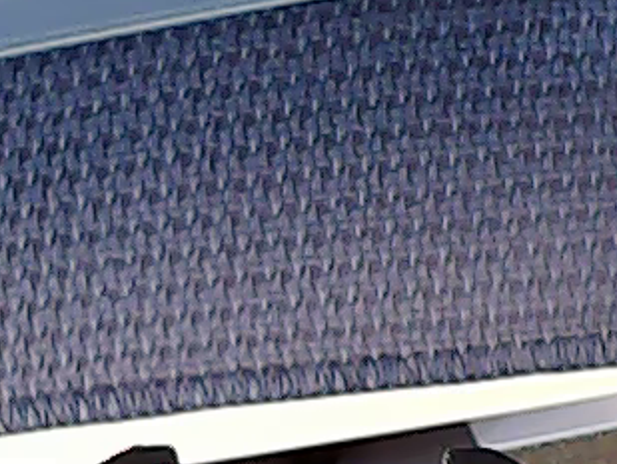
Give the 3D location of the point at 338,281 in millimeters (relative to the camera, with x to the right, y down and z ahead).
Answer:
(7, 11, 288)

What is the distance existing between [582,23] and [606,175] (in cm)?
3.3

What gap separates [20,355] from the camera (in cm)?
29.3

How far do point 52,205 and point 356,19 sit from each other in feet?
0.255

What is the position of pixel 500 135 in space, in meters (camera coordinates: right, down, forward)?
(0.041, -0.021, 0.283)

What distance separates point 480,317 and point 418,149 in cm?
4.0

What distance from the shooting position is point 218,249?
288 millimetres

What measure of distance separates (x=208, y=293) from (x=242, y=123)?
3.8 cm

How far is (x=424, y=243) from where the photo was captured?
0.287 metres

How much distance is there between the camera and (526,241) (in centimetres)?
28.6

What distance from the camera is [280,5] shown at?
11.11 inches

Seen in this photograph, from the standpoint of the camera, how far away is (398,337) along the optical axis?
29.0cm

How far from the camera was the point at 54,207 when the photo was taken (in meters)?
0.288

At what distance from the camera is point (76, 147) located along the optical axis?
0.937 ft

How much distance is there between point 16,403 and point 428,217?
102mm

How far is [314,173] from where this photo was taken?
28.5 centimetres

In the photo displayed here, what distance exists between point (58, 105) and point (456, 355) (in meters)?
0.103

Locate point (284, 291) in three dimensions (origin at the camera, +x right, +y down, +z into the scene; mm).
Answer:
(-5, 13, 289)
